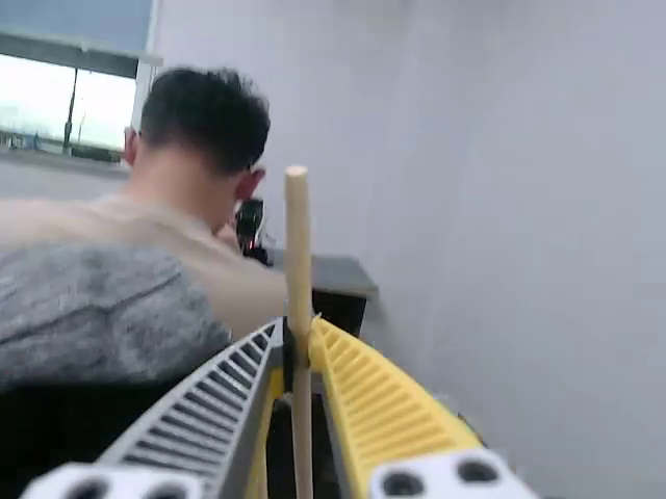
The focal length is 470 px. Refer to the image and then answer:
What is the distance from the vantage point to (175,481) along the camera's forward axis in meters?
0.070

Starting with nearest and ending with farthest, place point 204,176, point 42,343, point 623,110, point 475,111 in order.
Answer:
point 42,343, point 204,176, point 623,110, point 475,111

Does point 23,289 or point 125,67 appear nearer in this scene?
point 23,289

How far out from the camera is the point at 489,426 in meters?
1.331

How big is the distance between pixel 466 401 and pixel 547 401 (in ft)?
1.276

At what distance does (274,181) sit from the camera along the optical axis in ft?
6.790

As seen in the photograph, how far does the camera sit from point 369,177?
6.787 ft

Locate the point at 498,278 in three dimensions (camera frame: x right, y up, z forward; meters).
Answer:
(0.513, -0.099, 1.375)

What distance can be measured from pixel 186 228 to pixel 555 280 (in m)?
0.931

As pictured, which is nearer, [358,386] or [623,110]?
[358,386]

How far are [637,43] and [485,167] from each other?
1.900ft

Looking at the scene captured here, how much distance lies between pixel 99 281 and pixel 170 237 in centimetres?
15.2

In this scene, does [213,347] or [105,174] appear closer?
[213,347]

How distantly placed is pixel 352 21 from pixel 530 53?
912 millimetres

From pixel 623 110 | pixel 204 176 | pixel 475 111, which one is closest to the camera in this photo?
pixel 204 176

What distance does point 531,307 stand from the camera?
3.989 feet

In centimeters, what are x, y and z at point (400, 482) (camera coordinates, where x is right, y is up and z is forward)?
(1.2, -3.7, 7.4)

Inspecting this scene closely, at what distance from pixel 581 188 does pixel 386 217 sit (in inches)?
36.14

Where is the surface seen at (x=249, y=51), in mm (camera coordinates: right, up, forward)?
(-316, 839, 2068)

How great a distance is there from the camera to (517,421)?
3.985 feet

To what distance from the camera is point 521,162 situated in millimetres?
1347

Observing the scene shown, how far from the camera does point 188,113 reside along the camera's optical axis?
60.1 centimetres

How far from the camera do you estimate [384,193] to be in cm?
200.6
